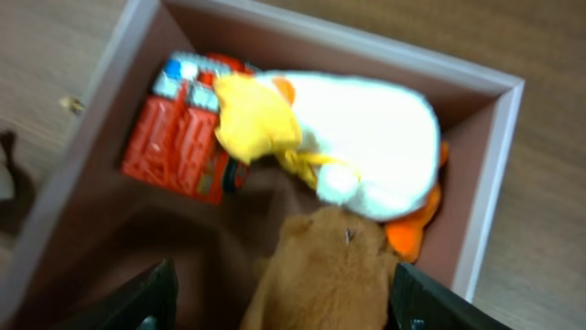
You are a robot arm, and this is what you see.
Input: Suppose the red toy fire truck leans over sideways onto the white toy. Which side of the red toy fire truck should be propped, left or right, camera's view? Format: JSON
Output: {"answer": "right"}
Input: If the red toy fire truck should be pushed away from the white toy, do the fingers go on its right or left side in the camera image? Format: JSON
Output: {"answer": "right"}
